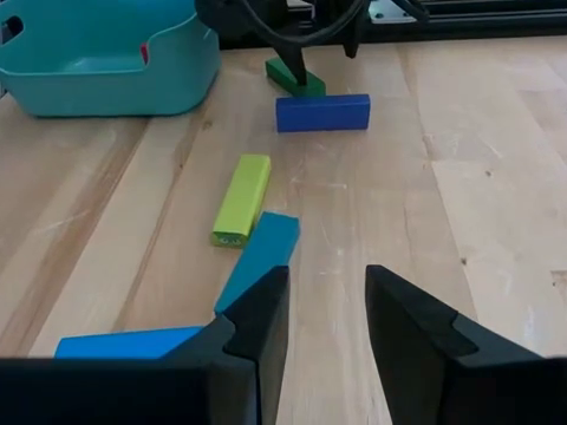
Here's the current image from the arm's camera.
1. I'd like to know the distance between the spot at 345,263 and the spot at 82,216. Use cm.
18.6
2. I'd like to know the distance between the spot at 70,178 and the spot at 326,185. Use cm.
20.0
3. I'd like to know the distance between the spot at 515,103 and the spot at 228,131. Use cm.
24.9
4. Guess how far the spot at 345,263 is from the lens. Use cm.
22.6
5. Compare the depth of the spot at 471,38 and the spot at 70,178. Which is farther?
spot at 471,38
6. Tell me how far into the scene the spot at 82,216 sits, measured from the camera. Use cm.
27.2
